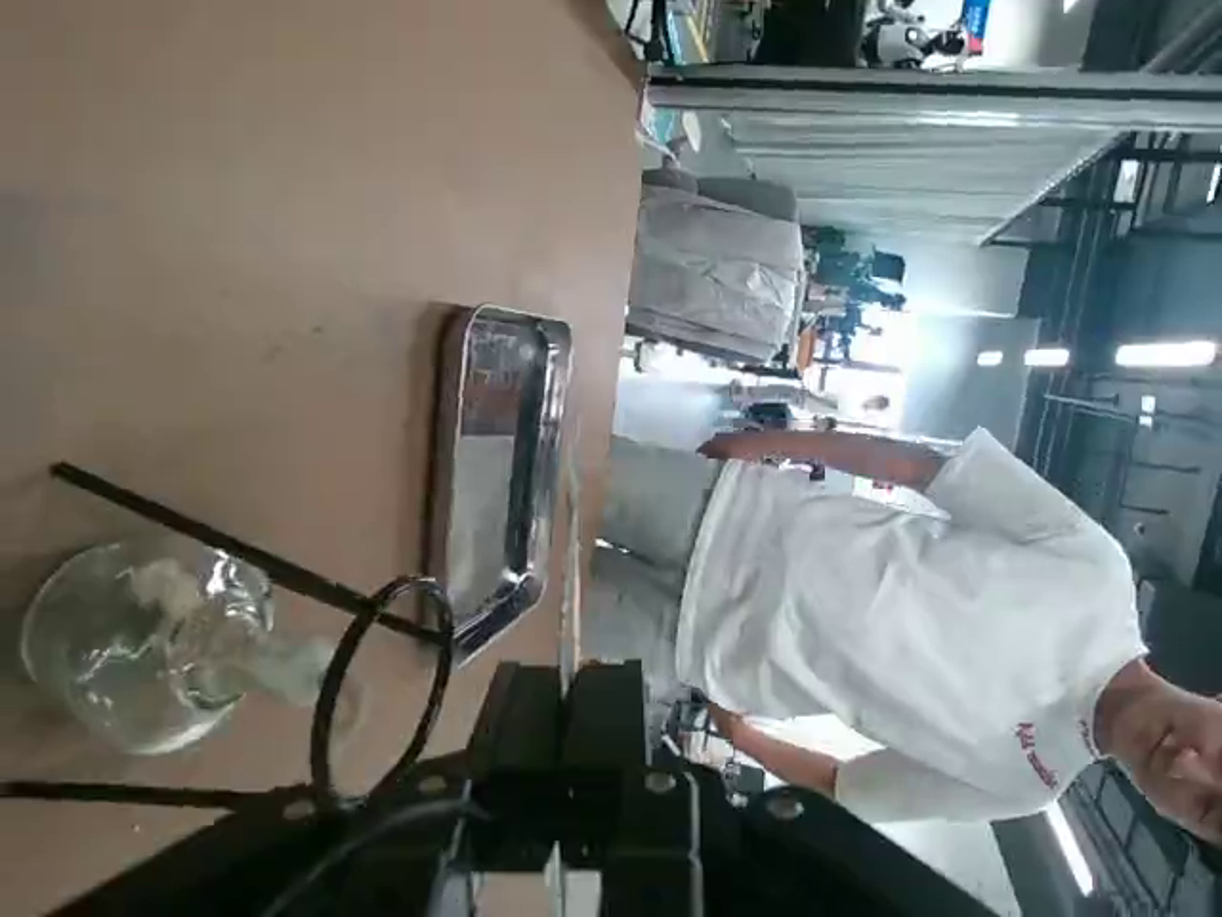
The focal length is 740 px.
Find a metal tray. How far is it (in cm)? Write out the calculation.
Pixel: (499, 478)
Edges: (473, 657), (511, 310)
Size in the image = √((511 - 473)² + (657 - 310)²) = 349 px
Physical size ≈ 27.0 cm
Depth = focal length × physical size / size in the image = 740 × 27.0 / 349 = 57.2 cm
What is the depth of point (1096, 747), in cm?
88.6
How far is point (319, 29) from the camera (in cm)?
33.8
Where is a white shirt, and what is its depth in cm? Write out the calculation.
Pixel: (879, 612)
Edges: (834, 712), (1023, 464)
Size in the image = √((1023 - 834)² + (712 - 464)²) = 312 px
Physical size ≈ 41.4 cm
Depth = focal length × physical size / size in the image = 740 × 41.4 / 312 = 98.2 cm
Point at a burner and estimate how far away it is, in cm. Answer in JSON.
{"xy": [128, 642], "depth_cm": 24.5}
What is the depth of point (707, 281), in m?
1.762
